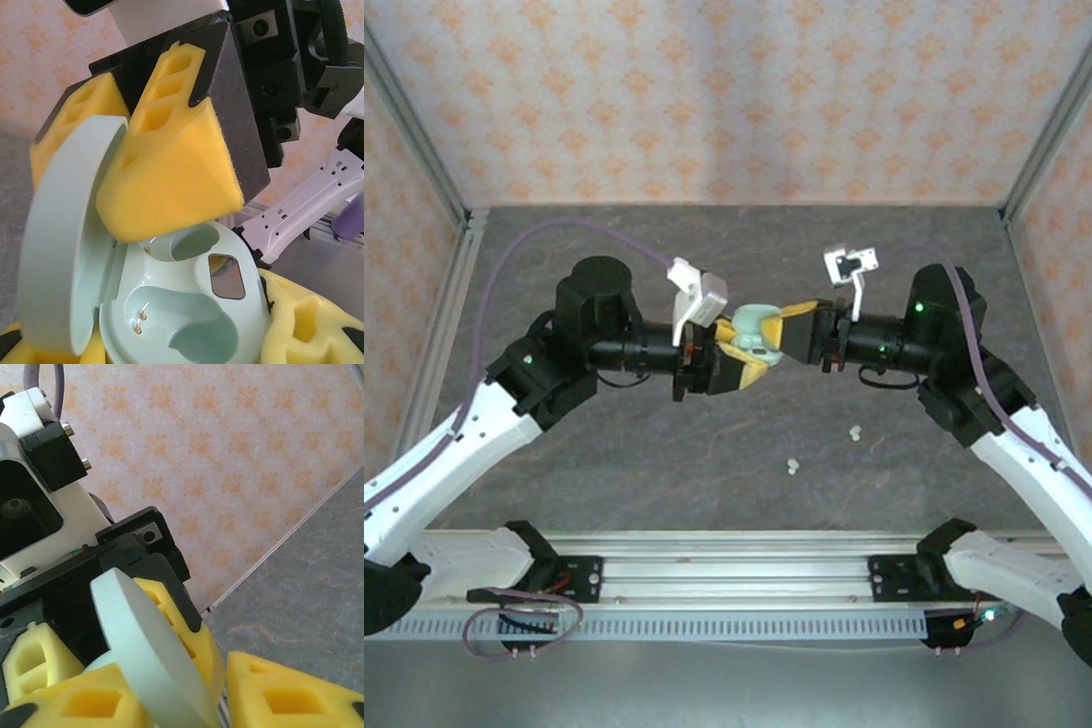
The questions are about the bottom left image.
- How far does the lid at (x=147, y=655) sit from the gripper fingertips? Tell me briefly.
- Distance from the claw tips to the lid at (x=147, y=655) is estimated at 1.2 in.
